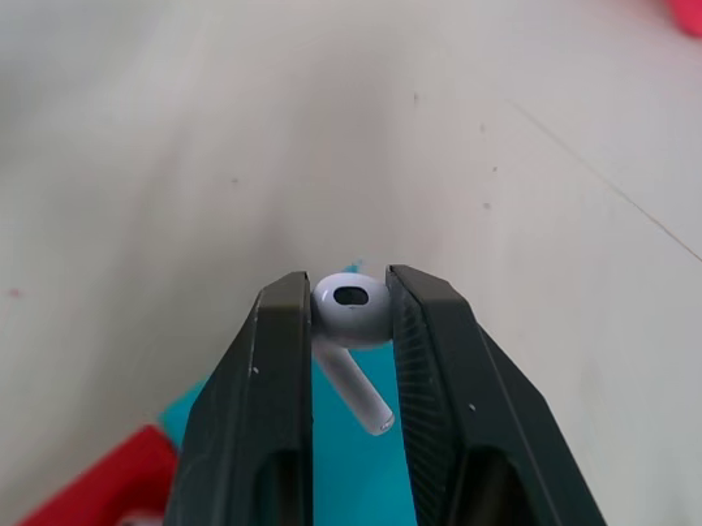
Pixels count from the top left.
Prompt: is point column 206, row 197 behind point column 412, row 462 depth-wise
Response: Yes.

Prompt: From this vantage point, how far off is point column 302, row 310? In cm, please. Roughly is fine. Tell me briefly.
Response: Point column 302, row 310 sits 8cm from the camera.

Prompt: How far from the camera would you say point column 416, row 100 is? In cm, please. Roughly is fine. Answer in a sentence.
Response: From the viewpoint of this photo, point column 416, row 100 is 27cm away.

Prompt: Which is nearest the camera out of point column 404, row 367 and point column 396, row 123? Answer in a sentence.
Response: Comparing point column 404, row 367 and point column 396, row 123, the smaller distance from the camera belongs to point column 404, row 367.

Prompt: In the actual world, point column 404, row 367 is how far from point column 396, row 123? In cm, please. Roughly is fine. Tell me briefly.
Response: Straight-line distance, point column 404, row 367 to point column 396, row 123: 20cm.

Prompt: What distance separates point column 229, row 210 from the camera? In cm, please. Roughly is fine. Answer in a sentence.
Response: The z-distance from the camera to point column 229, row 210 is 22cm.

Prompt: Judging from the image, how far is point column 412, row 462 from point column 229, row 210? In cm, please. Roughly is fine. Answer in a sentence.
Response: distance from point column 412, row 462 to point column 229, row 210 is roughly 16cm

